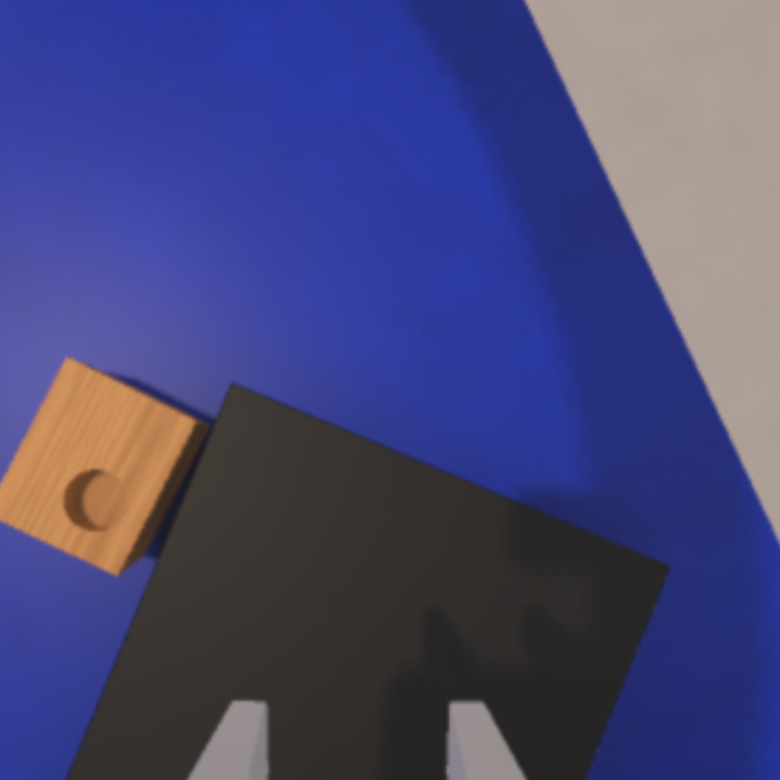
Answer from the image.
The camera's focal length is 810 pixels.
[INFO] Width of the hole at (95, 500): 1 inch
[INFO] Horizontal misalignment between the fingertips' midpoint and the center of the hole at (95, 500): 4 inches
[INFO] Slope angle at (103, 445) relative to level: 0°
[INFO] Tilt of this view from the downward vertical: 8°
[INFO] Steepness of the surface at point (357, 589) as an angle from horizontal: 0°
